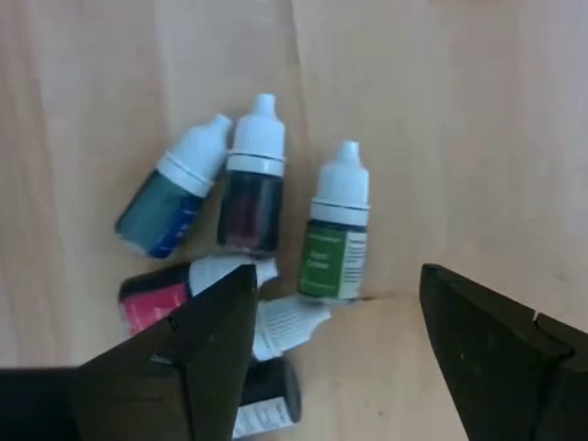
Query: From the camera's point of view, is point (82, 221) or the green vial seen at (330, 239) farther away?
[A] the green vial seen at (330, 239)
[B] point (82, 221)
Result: B
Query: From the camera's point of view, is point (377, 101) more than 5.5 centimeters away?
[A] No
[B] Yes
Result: B
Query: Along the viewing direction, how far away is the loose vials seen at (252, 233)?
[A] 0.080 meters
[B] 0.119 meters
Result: B
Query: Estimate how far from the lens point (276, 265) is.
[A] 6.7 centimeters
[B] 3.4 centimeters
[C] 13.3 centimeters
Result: C
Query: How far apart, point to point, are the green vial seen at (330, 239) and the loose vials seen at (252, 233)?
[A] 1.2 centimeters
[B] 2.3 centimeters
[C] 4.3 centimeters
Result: B
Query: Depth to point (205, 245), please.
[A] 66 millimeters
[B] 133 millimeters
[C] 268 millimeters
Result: B
